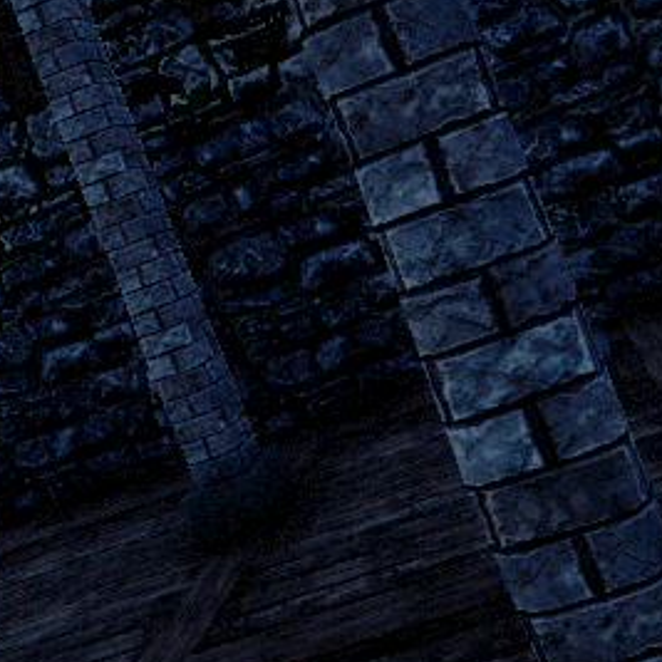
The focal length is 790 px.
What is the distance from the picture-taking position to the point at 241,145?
24.4ft

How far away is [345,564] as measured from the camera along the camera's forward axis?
15.2 ft

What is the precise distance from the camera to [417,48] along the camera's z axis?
1611 millimetres

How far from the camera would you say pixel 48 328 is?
8.58 metres

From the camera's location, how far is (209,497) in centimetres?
568

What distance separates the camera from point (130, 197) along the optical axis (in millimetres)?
5388

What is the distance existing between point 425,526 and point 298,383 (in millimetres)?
3072

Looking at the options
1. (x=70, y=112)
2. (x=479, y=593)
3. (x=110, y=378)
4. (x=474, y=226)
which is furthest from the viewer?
(x=110, y=378)

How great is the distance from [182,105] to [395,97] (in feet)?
21.6

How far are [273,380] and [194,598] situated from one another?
9.21 feet

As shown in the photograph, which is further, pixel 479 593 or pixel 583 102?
pixel 583 102

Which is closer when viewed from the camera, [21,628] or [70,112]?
[70,112]

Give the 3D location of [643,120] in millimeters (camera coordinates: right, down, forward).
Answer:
(2711, -1818, 6381)

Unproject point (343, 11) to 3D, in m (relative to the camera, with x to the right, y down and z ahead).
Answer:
(0.03, -0.69, 1.62)

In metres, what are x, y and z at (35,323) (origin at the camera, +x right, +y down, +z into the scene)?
(-2.91, -0.17, 8.63)

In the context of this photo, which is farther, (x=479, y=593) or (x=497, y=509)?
(x=479, y=593)

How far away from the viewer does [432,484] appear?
515 cm

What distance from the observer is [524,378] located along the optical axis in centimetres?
173

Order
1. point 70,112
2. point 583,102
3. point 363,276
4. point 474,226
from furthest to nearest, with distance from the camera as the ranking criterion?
point 363,276
point 583,102
point 70,112
point 474,226

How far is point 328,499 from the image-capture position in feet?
18.7

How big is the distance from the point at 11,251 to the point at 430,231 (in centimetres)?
771

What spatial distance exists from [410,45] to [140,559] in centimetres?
525

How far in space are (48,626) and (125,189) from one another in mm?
2783
